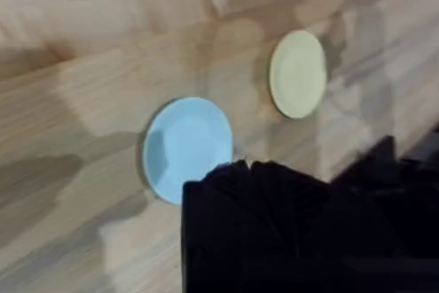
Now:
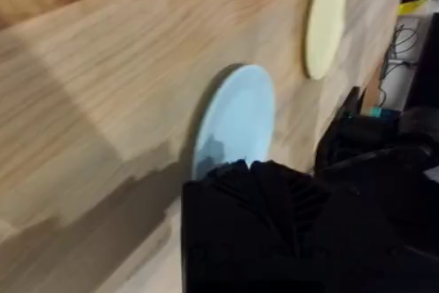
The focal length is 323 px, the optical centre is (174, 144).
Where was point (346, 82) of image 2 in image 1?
[367, 129]
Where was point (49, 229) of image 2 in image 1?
[46, 163]
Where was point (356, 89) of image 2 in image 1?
[392, 138]
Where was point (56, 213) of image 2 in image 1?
[50, 156]
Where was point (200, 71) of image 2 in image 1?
[152, 99]
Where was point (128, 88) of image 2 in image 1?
[95, 101]
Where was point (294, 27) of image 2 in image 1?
[256, 77]
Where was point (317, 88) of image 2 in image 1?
[310, 128]
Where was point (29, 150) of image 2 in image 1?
[39, 122]
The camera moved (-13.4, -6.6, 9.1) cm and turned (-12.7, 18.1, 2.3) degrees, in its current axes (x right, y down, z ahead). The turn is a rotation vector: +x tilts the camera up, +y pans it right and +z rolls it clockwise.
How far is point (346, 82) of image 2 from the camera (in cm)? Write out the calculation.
Same point in image 1: (367, 129)
Lens distortion: small
Without the rotation = (367, 129) rotated by (12.7, -18.1, -2.3) degrees = (249, 56)
Parallax in x = 249 − 346 = -97 px
Pixels from centre = 249 − 174 = 75 px
Depth = (focal length × move right − pixels from centre × move ahead) ÷ parallax = (323 × (-13.4) − 75 × 9.1) ÷ (-97) = (-4328.2 − 682.5) ÷ (-97) = -5010.7 ÷ (-97) = 51.7 cm
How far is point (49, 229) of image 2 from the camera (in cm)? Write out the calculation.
Same point in image 1: (46, 163)
Lens distortion: small
Without the rotation = (46, 163) rotated by (12.7, -18.1, -2.3) degrees = (-98, 95)
Parallax in x = -98 − 49 = -147 px
Pixels from centre = -98 − 174 = -272 px
Depth = (focal length × move right − pixels from centre × move ahead) ÷ parallax = (323 × (-13.4) − (-272) × 9.1) ÷ (-147) = (-4328.2 − (-2475.2)) ÷ (-147) = -1853 ÷ (-147) = 12.6 cm
